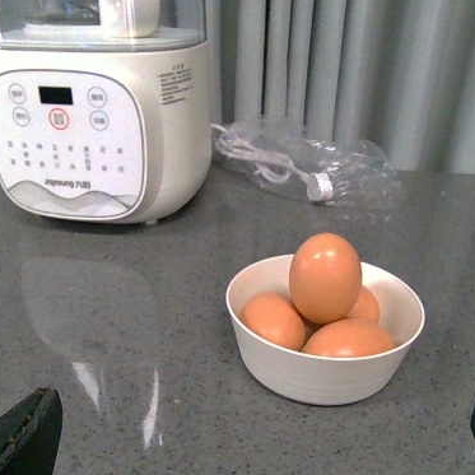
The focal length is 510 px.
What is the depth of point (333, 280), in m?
0.289
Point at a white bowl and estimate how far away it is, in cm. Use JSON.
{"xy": [321, 381], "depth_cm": 27.4}
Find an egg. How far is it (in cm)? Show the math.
Location: (326, 269)
Endpoints: (325, 233), (325, 322)
Size in pixels = 322 - 233 = 89 px
True size ≈ 5.3 cm
Distance = focal length * true size / size in pixels = 510 * 5.3 / 89 = 30.4 cm
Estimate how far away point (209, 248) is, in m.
0.474
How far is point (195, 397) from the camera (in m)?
0.301
